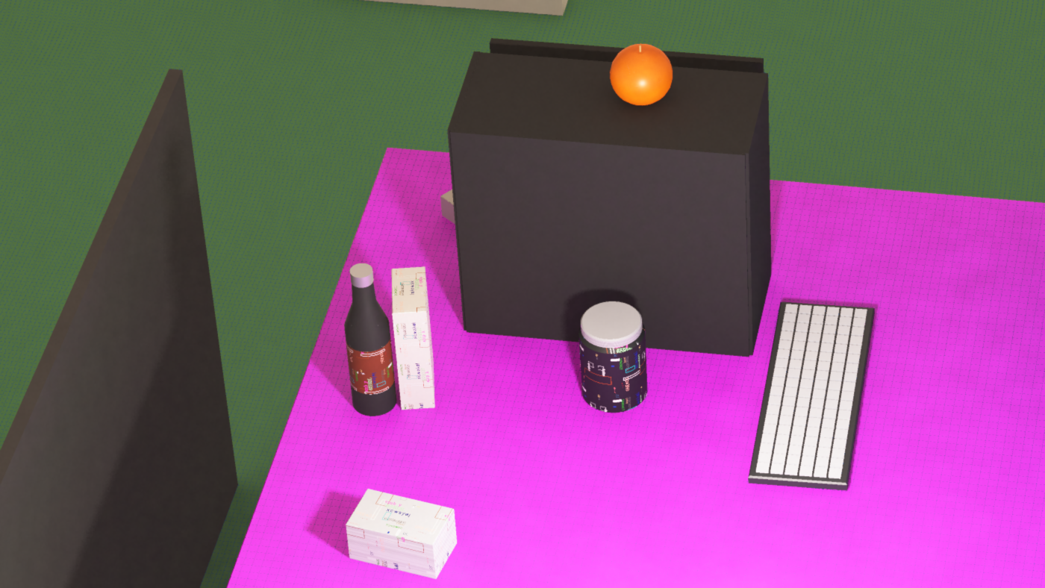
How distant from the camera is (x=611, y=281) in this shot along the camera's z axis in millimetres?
5403

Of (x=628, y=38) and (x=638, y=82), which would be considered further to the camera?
(x=628, y=38)

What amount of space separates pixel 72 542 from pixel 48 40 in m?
1.989

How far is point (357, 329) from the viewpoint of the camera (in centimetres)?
530.0

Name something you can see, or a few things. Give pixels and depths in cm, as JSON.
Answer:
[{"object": "jar", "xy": [613, 357], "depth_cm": 530.0}, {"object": "bottle", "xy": [369, 348], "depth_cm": 531.3}]

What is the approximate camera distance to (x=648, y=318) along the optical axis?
5.434m

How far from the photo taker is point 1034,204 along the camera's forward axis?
5661mm

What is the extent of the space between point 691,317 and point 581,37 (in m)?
1.887

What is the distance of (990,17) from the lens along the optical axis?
721.6cm

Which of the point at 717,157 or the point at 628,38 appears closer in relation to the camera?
the point at 717,157

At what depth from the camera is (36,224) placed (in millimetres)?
6903

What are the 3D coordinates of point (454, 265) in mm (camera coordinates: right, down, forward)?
(-96, -40, 5626)

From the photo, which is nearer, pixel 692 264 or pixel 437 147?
pixel 692 264

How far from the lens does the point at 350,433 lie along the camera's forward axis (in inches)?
211.29

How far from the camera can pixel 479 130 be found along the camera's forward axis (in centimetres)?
528.9

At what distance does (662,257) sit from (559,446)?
0.290 m

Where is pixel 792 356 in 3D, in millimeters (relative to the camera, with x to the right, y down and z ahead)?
(365, 84, 5414)

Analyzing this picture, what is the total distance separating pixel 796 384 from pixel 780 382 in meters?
0.022
